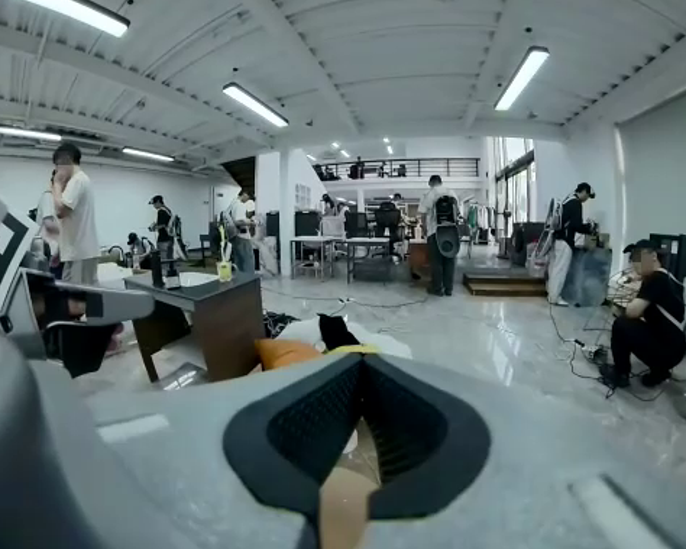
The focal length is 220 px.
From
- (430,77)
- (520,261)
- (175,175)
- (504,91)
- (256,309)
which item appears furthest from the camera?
(175,175)

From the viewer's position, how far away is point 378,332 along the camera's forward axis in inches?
83.24

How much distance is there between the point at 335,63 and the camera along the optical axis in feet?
5.739

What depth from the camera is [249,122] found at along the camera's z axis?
316.8 centimetres

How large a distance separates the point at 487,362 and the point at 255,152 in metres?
5.146

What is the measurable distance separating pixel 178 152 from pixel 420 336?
18.284 feet

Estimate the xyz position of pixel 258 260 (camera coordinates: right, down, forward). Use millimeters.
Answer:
(-1660, -259, 4182)

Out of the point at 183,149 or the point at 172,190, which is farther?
the point at 172,190

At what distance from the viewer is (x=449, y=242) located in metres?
2.627

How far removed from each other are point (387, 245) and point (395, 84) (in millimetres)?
2411

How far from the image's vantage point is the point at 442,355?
1.656 m

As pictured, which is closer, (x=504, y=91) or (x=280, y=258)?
(x=504, y=91)

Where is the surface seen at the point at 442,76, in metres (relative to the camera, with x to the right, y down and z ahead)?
(1.141, -2.329, 1.788)

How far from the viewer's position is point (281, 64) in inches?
68.64

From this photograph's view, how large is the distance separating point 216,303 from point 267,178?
4.331m

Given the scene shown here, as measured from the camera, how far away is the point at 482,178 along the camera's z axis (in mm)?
4209

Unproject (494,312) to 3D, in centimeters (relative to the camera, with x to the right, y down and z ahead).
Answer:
(180.0, 50.3, 228.4)

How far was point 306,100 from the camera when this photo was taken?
2.561 meters

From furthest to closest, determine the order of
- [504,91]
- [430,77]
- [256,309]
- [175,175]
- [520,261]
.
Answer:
[175,175]
[520,261]
[430,77]
[504,91]
[256,309]

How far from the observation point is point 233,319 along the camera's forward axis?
3.655 ft

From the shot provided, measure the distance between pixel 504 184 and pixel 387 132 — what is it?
11.129 ft

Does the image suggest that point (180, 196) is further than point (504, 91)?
Yes

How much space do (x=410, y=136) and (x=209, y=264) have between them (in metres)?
4.964
